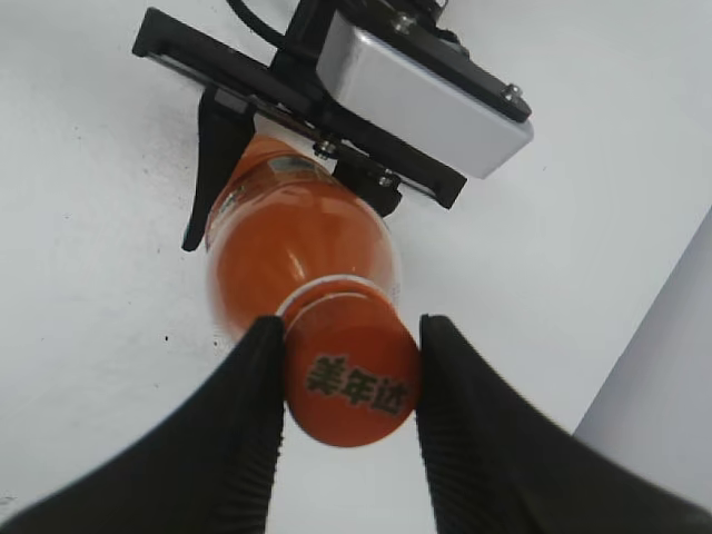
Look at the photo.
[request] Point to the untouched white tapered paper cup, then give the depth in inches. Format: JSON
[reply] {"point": null, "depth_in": null}
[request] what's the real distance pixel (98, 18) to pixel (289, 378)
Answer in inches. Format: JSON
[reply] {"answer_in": 10.5}
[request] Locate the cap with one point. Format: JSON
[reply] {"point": [350, 384]}
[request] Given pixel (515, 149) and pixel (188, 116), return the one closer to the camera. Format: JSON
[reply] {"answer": "pixel (515, 149)"}
